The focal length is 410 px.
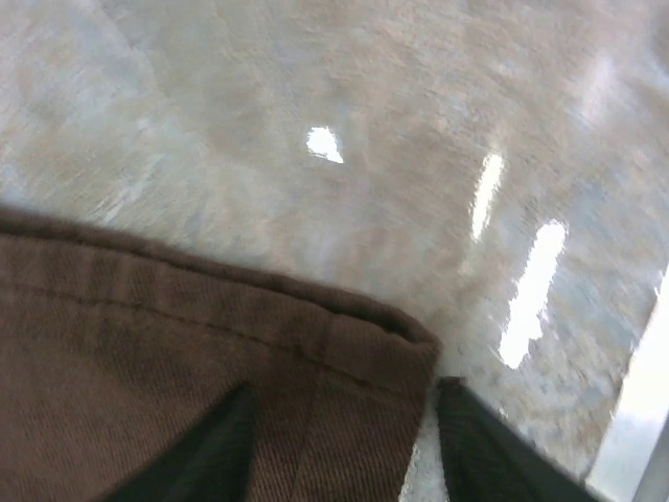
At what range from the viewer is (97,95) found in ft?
0.313

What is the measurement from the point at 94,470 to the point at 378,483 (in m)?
0.076

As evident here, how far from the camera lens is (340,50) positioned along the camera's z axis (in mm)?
88

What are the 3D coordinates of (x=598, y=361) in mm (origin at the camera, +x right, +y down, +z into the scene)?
(59, 25, 93)

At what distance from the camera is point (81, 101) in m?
0.096

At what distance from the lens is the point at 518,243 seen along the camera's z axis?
9.1 cm

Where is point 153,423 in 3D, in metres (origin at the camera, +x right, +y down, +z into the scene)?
(-0.047, 0.043, 0.104)

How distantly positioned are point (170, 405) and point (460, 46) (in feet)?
0.351

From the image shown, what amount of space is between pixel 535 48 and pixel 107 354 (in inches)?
4.78

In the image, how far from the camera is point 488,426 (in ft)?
0.224

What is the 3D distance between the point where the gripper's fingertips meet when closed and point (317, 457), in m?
0.017

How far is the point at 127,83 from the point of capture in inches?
3.70

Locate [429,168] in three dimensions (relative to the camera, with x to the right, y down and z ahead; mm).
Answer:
(20, -18, 90)

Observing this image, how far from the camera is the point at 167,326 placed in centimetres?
10.0

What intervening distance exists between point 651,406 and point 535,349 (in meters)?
0.029

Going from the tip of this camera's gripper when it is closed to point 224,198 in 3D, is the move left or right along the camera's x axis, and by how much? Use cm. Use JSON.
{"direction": "left", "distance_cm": 2.9}

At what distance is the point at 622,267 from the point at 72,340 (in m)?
0.132

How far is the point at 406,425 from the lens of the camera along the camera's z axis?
96 mm

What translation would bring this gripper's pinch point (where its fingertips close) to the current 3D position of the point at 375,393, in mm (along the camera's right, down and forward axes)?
(7, -2, 1)

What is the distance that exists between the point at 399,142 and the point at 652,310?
6.7 centimetres

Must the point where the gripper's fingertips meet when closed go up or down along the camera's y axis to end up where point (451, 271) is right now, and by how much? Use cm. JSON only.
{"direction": "up", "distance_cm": 3.0}

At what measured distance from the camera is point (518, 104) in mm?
86
